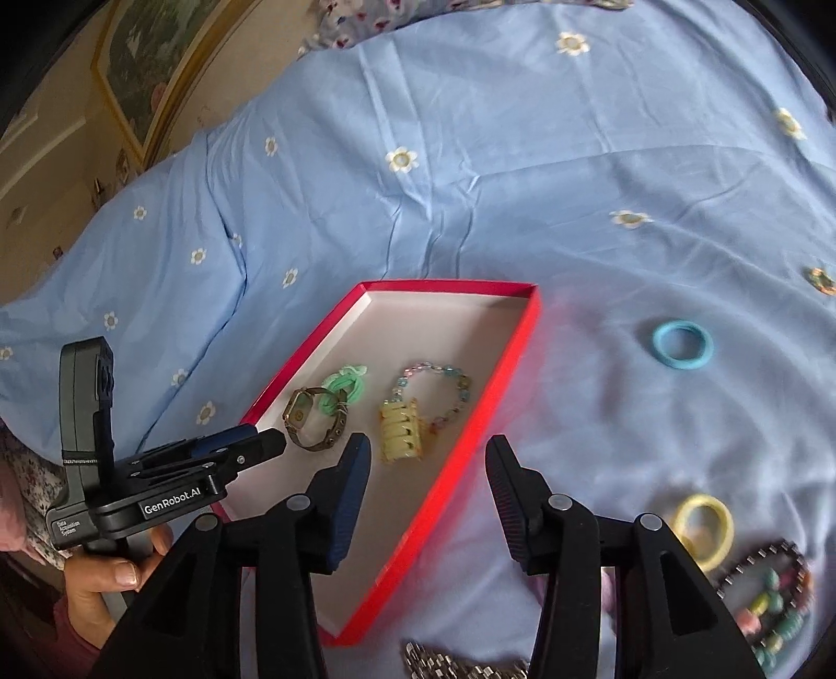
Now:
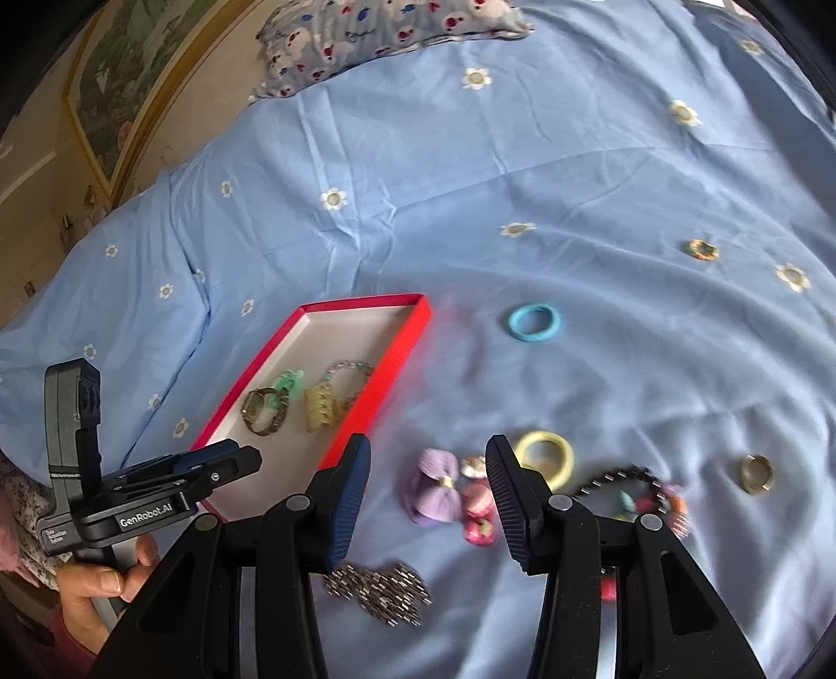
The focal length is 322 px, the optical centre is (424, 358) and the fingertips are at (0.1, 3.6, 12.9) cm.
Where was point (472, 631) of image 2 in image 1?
out of view
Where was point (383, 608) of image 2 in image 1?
out of view
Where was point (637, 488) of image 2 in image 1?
[780, 563]
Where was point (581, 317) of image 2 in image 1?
[734, 347]
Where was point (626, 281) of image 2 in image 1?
[768, 307]
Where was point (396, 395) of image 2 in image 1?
[505, 421]
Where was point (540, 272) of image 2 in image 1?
[675, 279]
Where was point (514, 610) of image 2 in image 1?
out of view
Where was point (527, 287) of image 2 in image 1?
[669, 296]
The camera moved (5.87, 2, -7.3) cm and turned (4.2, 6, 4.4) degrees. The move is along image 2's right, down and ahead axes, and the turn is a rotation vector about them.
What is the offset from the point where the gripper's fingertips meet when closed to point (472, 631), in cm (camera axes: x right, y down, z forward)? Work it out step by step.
Match in image 1: out of view, so can't triangulate
Depth: about 11.2 cm
Right of the camera: about 2.3 cm
Down from the camera: about 13.1 cm
From the fingertips = (right, down, depth) - fingertips = (2.3, 13.1, 11.2) - (0.1, 3.6, 12.9) = (2.2, 9.5, -1.7) cm
Between the fingers? no
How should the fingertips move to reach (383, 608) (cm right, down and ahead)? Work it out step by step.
Match in image 1: out of view, so can't triangulate
Depth: about 13.9 cm
Right of the camera: about -2.3 cm
Down from the camera: about 14.0 cm
From the fingertips = (right, down, depth) - fingertips = (-2.3, 14.0, 13.9) - (0.1, 3.6, 12.9) = (-2.4, 10.4, 1.0) cm
Between the fingers? no
